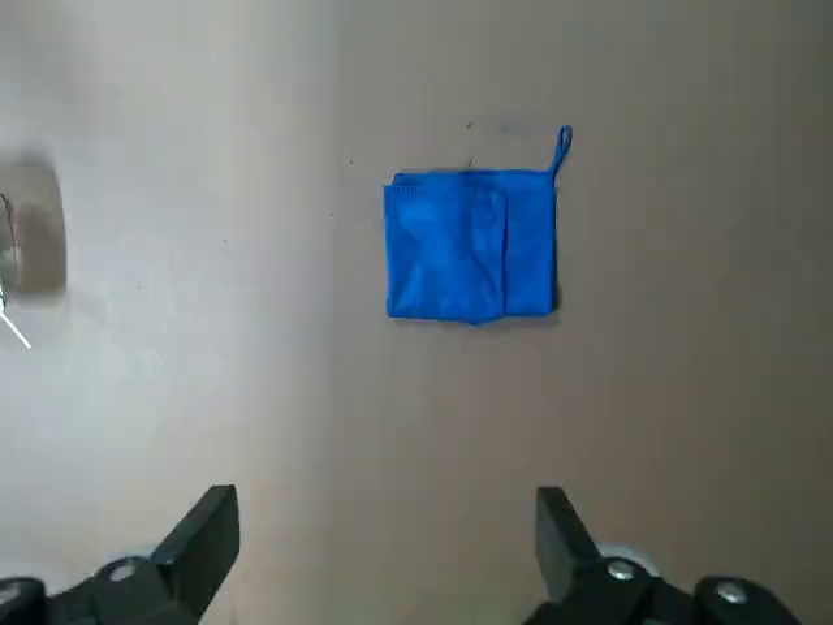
How far is the small bright blue dishcloth seen at column 470, row 233 beyond where the jaws currently end, along the gripper axis? A rough figure will do.
Answer: Approx. 36 cm.
wrist cam: the small bright blue dishcloth seen at column 470, row 233 above or below the jaws' center line, how far
A rough figure will do.
Answer: 9 cm up relative to the gripper axis.
Checking alignment with the small bright blue dishcloth seen at column 470, row 233: does the arm go left or right?
Answer: Right, no doubt.
